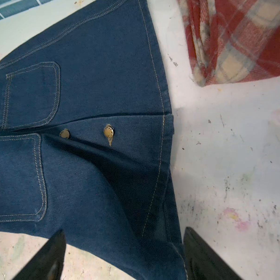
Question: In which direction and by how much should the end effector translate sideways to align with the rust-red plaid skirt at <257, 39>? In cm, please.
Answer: 17.6 centimeters to the right.

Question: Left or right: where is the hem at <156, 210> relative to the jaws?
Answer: Right.

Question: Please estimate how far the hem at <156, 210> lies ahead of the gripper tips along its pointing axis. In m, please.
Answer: 0.081 meters.

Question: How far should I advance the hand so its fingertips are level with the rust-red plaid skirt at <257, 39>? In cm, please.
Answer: 17.3 centimeters.

